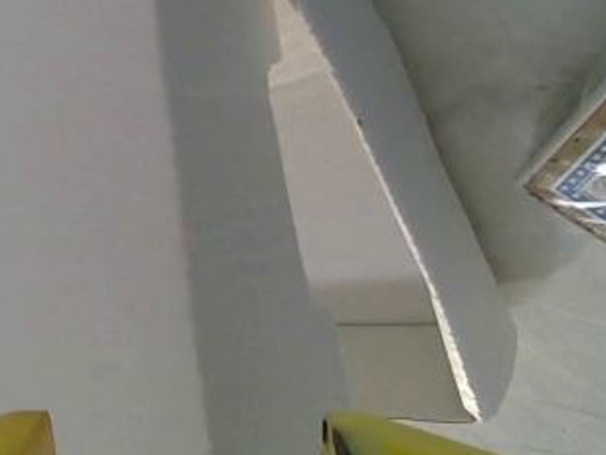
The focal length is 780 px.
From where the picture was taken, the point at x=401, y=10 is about 0.147 m away.
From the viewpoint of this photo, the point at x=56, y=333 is 0.138 m away.
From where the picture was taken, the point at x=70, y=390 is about 0.138 m away.
